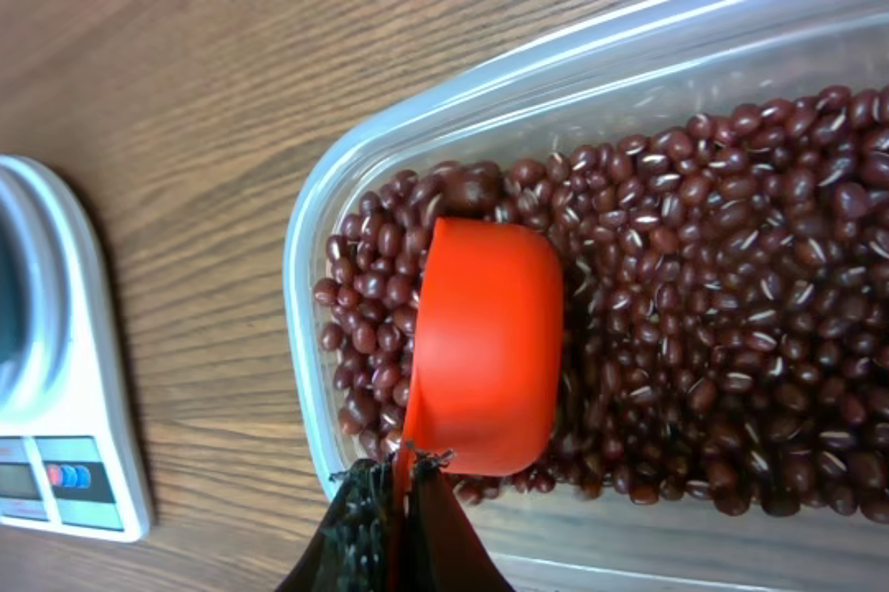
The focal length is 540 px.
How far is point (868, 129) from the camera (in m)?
0.108
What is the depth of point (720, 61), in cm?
9.9
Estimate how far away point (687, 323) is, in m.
0.123
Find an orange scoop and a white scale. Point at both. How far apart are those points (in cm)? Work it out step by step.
Orange scoop: at (481, 410), depth: about 11.1 cm
White scale: at (48, 441), depth: about 29.8 cm
Gap in the image plane: about 22.5 cm
Depth gap = 29.8 - 11.1 = 18.7 cm
Distance = sqrt(gap in the image plane^2 + depth gap^2) = sqrt(22.5^2 + 18.7^2) = 29.3 cm
